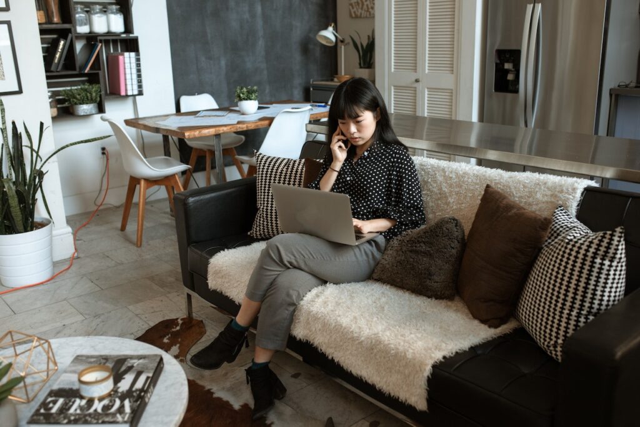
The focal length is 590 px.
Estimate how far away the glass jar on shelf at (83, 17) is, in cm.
410.9
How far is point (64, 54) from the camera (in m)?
4.039
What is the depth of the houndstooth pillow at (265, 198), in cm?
257.6
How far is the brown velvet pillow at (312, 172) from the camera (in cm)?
249.4
